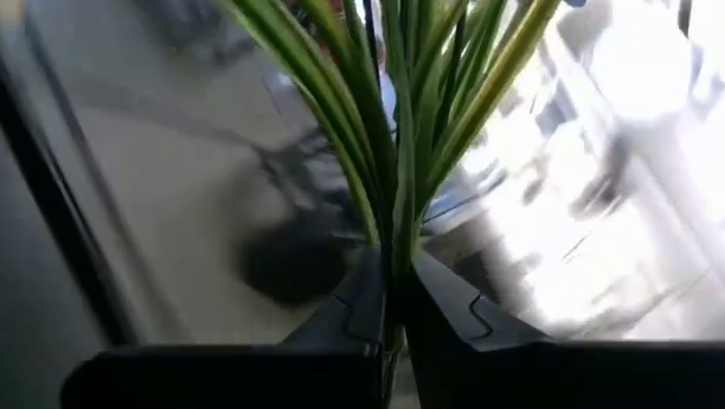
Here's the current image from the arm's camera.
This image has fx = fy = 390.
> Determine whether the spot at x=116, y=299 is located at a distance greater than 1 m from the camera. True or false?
false
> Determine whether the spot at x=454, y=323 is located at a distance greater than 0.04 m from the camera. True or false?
true
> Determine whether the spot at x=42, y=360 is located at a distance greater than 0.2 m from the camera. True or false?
true
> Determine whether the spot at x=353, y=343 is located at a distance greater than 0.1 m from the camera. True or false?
false
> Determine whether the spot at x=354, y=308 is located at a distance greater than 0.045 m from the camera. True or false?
true
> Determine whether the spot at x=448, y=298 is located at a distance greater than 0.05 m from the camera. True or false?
true
